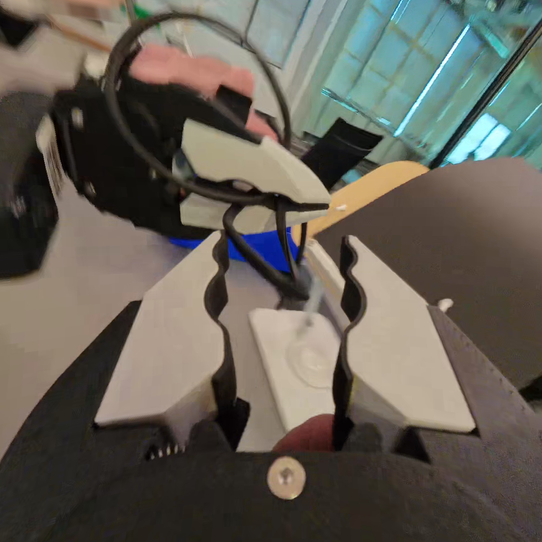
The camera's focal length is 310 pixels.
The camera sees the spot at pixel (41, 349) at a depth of 35.8 centimetres.
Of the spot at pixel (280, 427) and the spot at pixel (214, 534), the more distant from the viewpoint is the spot at pixel (280, 427).
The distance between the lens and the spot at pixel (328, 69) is 468.5 centimetres.
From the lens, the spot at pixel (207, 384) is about 7.0 centimetres away.
